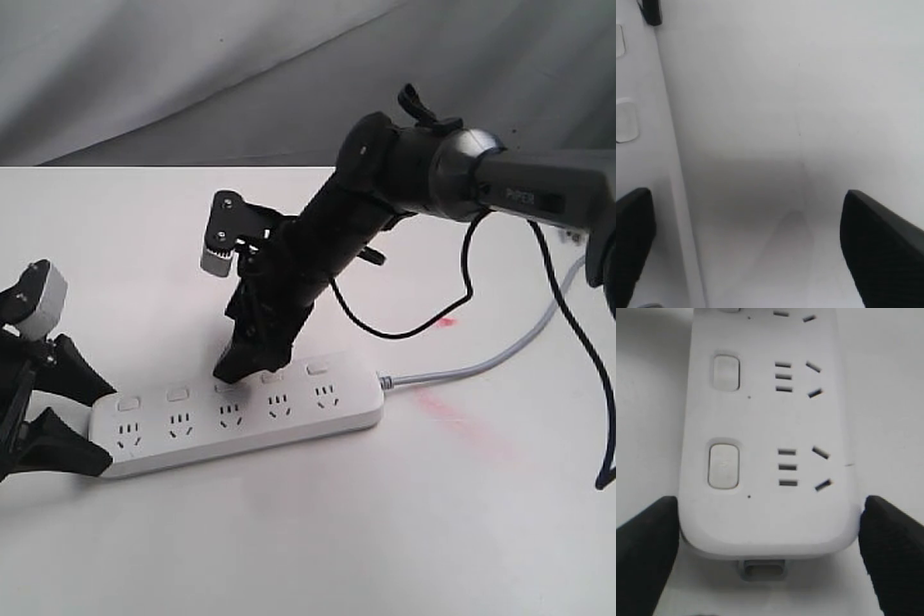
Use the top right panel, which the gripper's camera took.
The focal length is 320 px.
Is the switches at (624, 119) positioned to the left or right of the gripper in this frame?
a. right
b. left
b
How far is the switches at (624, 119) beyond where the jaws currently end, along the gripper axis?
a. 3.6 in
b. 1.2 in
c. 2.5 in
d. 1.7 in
b
